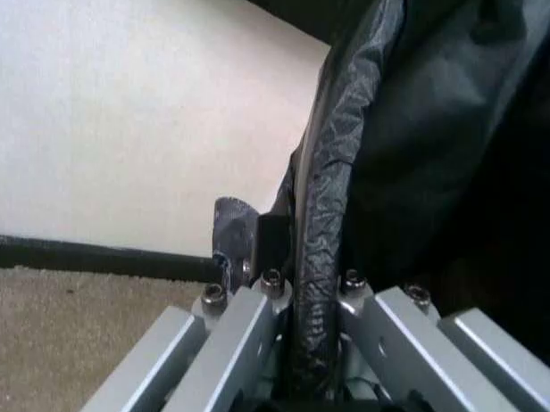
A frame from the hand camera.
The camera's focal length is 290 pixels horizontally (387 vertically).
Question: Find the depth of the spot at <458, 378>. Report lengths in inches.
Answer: approximately 2.4 in

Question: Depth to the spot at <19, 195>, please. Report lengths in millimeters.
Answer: approximately 385 mm

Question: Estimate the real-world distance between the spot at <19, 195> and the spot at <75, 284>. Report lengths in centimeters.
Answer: approximately 13.5 cm

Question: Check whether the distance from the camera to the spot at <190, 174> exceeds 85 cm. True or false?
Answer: false

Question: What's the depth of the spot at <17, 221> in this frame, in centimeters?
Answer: approximately 40.7 cm

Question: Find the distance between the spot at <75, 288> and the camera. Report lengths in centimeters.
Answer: approximately 46.2 cm

